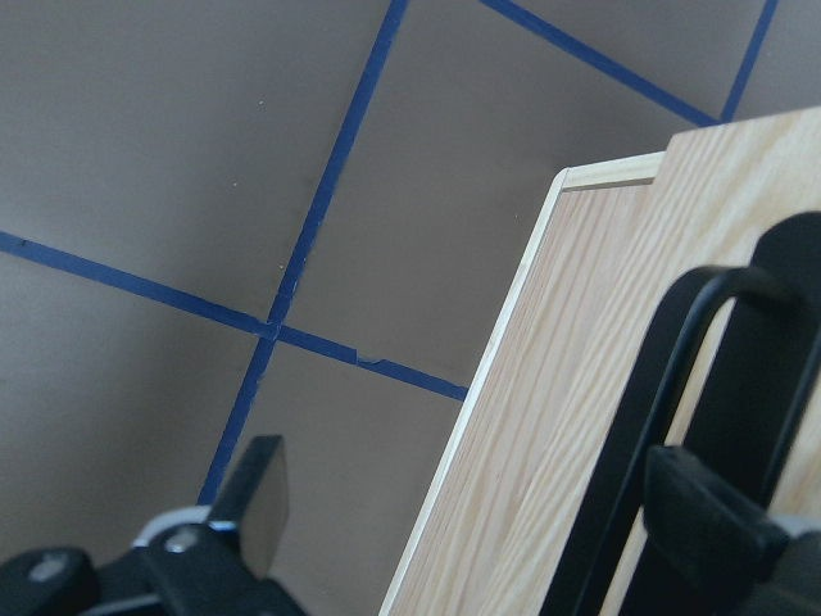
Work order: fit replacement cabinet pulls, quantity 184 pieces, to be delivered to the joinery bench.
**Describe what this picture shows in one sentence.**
A robot gripper's dark fingers are at the bottom of the view, near a light wooden panel with a black curved handle, with grey tiles separated by blue lines behind it.

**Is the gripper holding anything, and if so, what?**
No, it appears empty

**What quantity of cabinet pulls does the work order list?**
184 pieces

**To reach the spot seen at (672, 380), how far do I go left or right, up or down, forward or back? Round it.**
Right by 5 centimetres; up by 3 centimetres; back by 2 centimetres

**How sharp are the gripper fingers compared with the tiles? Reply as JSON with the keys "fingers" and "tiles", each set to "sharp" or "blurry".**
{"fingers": "blurry", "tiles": "sharp"}

